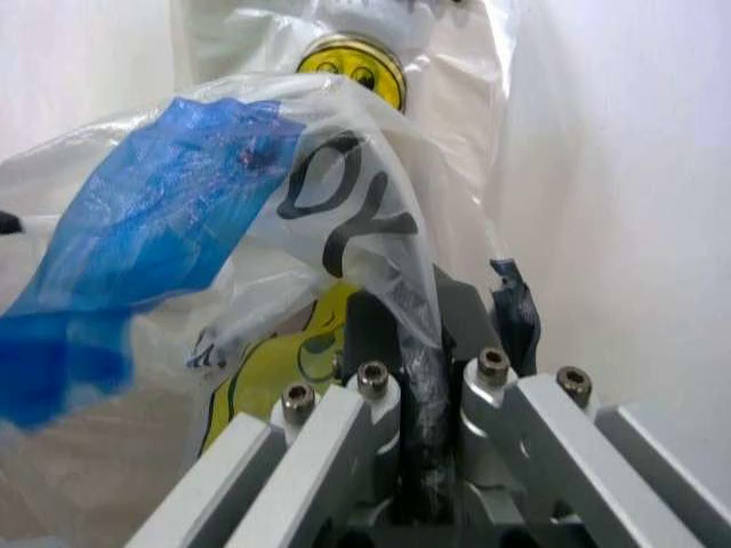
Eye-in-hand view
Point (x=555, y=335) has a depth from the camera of 42 cm.
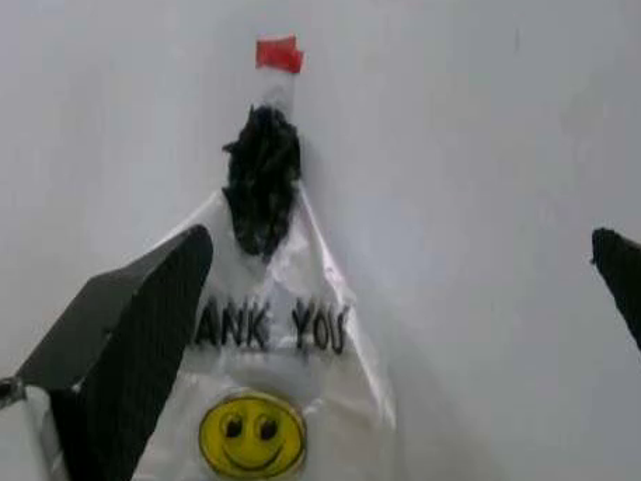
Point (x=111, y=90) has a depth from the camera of 60 cm.
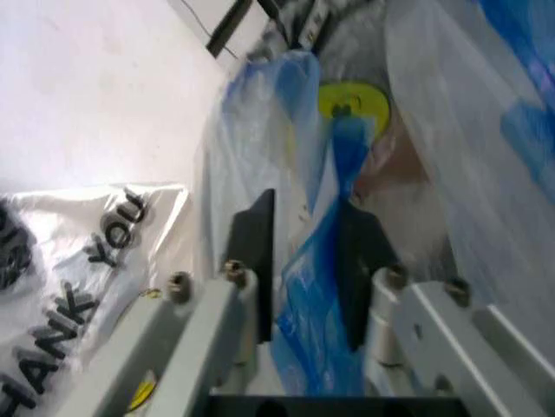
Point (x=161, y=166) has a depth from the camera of 48 cm.
